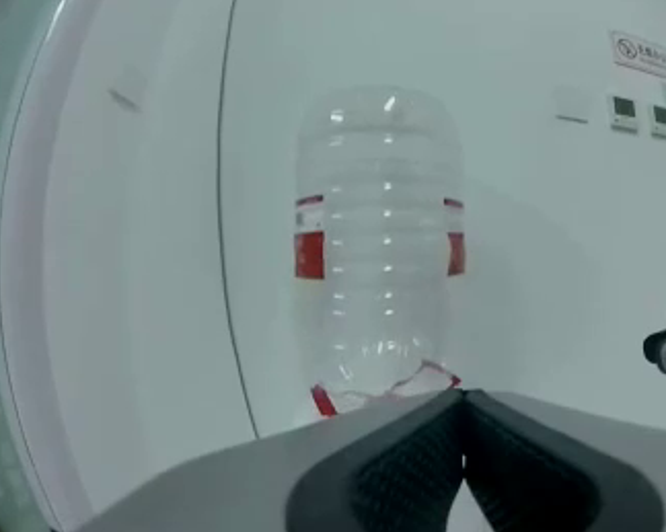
camera proximity point column 167, row 224 vs point column 584, row 352 = point column 584, row 352
point column 253, row 296 depth (from camera) (millimeters) = 642
estimated 3D distance, point column 167, row 224 to point column 200, row 46 (millimeters) = 419
dist point column 319, row 360 to point column 253, row 296 (millimeters) = 260
farthest of point column 319, row 360 and point column 200, row 46 = point column 200, row 46
3D distance between point column 636, row 401 and point column 584, row 352 (millimeters) = 234
point column 599, row 268 depth from viewpoint (millimeters) = 506
